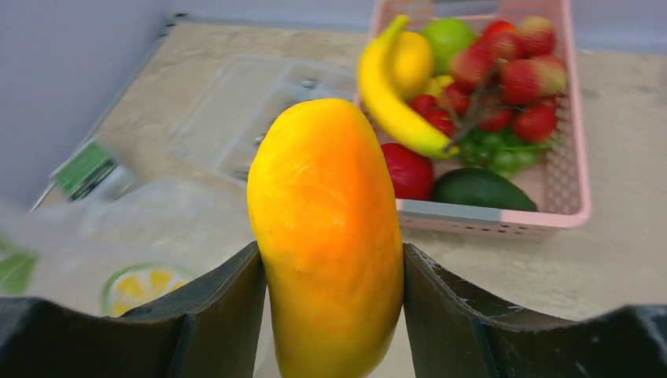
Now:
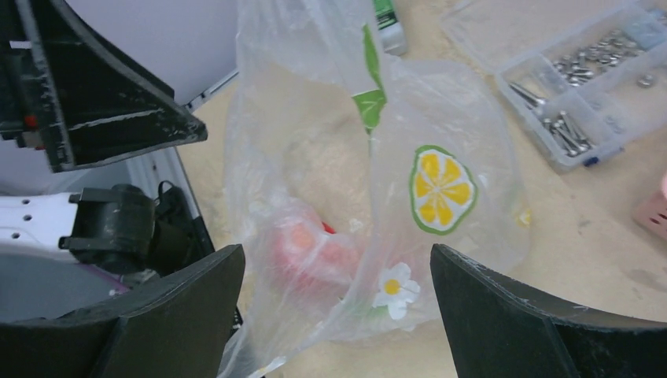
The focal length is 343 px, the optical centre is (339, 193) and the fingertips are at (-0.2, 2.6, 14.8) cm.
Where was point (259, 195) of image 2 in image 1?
out of view
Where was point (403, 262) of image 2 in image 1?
out of view
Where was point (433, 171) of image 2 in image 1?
[137, 290]
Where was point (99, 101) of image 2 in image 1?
out of view
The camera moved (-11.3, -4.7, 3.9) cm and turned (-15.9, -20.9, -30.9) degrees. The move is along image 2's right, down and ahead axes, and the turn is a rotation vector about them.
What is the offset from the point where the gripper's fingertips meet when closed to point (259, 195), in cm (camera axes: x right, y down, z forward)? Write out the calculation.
In image 1: out of view, so can't triangulate
Depth by eye: about 35.2 cm
Right of the camera = (x - centre x) * depth / focal length = (259 - 339) * 35.2 / 343 = -8.2 cm
Down from the camera = (y - centre y) * depth / focal length = (195 - 193) * 35.2 / 343 = 0.2 cm
Offset = (right, down, depth) - fingertips = (-8.2, 0.2, 35.2) - (-0.2, 2.6, 14.8) = (-8.0, -2.4, 20.4) cm
Between the fingers? no
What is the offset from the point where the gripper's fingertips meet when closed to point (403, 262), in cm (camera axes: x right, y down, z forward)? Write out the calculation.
In image 1: out of view, so can't triangulate
Depth by eye: about 24.2 cm
Right of the camera = (x - centre x) * depth / focal length = (403 - 339) * 24.2 / 343 = 4.5 cm
Down from the camera = (y - centre y) * depth / focal length = (262 - 193) * 24.2 / 343 = 4.9 cm
Offset = (right, down, depth) - fingertips = (4.5, 4.9, 24.2) - (-0.2, 2.6, 14.8) = (4.7, 2.3, 9.4) cm
Between the fingers? no
